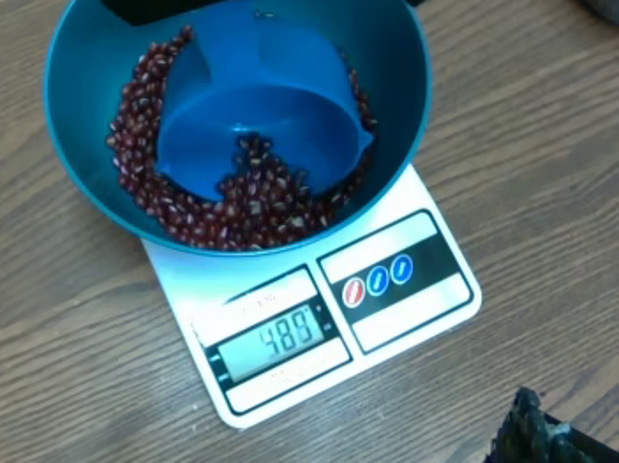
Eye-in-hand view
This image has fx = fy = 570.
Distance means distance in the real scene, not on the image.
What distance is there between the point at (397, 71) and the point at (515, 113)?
Somewhere around 12.7 centimetres.
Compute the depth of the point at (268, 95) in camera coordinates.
I'd estimate 23.3 centimetres.
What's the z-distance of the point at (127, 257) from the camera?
It's 31.8 centimetres away.
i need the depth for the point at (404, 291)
31.1 centimetres.
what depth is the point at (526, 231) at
Somewhere near 34.6 centimetres.
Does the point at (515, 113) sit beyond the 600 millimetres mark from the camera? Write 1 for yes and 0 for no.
0
